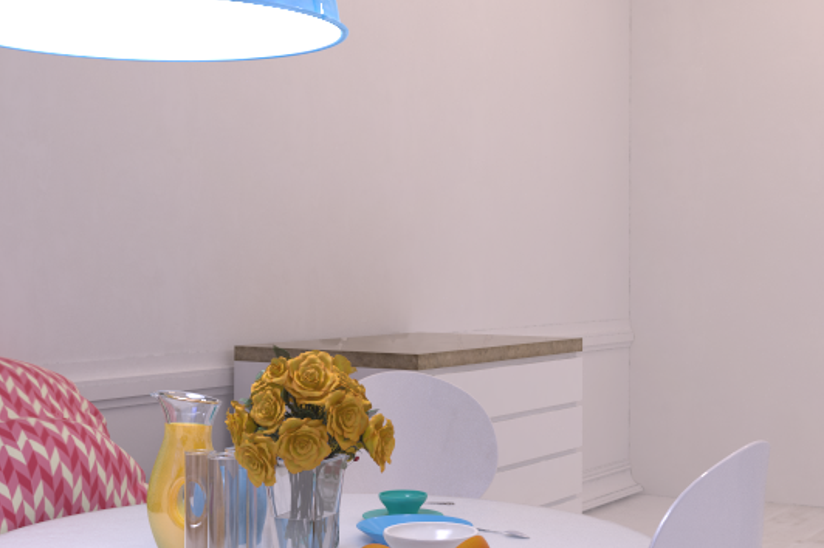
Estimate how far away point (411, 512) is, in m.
2.462
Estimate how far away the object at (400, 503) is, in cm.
246.8
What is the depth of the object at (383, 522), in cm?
230.4
